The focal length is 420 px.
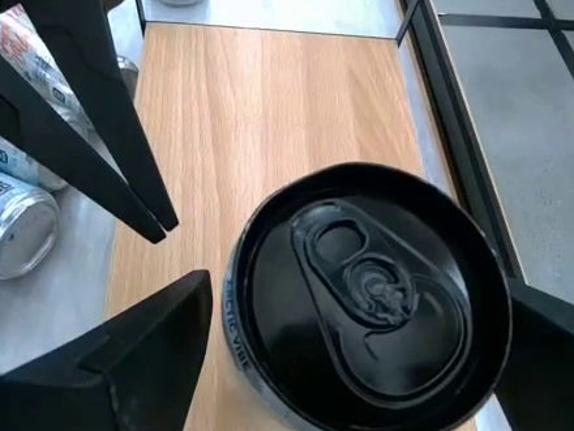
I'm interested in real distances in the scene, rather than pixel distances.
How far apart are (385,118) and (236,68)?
0.373 feet

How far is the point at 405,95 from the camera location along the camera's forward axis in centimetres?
31.8

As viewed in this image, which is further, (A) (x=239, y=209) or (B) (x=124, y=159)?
(A) (x=239, y=209)

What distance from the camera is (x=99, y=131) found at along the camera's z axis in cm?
9.6

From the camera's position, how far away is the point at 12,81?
89 mm

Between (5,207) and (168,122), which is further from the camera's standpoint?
(168,122)

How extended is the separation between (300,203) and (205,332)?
0.041 m

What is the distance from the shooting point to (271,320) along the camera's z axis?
0.259ft

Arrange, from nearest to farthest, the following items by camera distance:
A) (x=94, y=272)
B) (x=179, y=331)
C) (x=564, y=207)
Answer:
(x=179, y=331) → (x=94, y=272) → (x=564, y=207)

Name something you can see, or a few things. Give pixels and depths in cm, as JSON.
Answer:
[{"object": "light-brown wooden shelf", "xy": [265, 119], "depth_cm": 29.2}]

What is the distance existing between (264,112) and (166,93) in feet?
0.224

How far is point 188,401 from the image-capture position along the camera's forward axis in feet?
0.300

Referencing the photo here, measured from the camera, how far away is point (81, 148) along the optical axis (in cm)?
9.5

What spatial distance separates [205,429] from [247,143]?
171mm

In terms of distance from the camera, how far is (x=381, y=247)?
8.3 cm

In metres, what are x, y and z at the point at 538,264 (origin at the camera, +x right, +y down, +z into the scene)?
(0.777, 0.151, 1.294)

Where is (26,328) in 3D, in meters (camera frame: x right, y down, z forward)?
(-0.158, 0.068, 0.256)

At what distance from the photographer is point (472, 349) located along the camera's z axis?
0.077m
